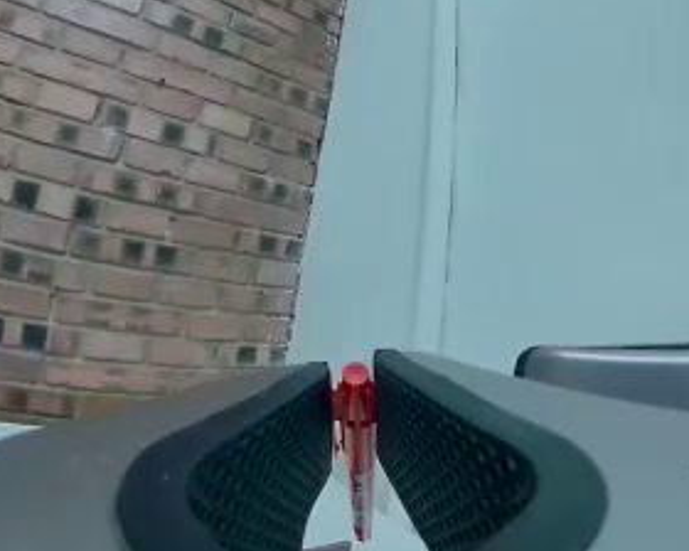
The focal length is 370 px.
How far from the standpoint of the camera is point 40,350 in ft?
1.855

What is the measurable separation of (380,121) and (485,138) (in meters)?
0.261

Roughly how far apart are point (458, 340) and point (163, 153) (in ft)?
2.026

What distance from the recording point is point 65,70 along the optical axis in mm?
513

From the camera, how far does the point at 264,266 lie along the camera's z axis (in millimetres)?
810

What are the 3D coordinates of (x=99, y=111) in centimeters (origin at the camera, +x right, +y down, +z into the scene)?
(-45.9, -28.2, 56.6)

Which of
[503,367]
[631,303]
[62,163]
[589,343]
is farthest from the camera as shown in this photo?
[62,163]

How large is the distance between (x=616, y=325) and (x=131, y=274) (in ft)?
2.446

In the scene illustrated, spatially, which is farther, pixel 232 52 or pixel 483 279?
pixel 232 52

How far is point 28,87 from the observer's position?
0.482 metres

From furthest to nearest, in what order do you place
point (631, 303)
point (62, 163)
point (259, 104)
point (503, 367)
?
point (259, 104) > point (62, 163) > point (503, 367) > point (631, 303)

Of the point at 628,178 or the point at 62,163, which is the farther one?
the point at 62,163

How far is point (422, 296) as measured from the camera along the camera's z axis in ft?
1.729

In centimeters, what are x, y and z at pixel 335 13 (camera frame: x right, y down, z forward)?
(-2.4, -70.1, 83.5)

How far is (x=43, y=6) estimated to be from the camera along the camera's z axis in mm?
456

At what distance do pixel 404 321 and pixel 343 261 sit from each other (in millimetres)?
198

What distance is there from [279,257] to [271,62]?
455mm

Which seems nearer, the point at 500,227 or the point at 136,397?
the point at 500,227

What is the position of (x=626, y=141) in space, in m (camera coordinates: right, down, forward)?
(0.324, -0.137, 0.344)

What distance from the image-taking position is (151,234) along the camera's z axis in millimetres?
661

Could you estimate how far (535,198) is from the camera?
0.434 meters

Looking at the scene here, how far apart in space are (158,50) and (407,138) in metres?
0.532

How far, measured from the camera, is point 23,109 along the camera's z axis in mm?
486
